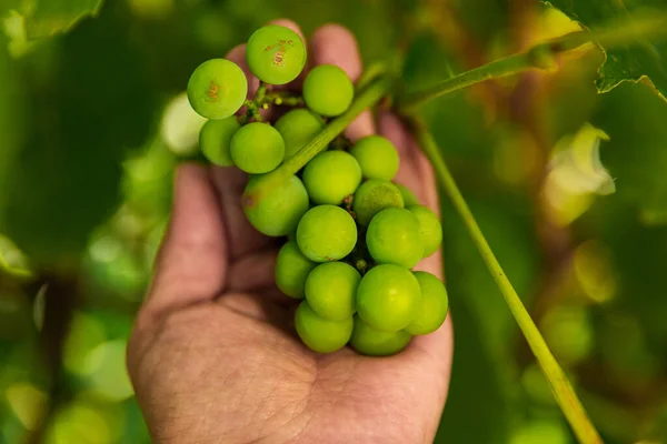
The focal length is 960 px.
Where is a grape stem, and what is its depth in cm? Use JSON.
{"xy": [320, 139], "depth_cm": 25.2}
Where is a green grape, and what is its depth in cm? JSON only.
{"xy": [388, 298], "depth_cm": 25.3}
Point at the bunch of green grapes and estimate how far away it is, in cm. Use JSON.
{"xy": [324, 201], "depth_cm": 28.2}
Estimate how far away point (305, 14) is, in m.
0.401
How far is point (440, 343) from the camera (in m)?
0.315
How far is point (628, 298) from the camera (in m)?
0.390
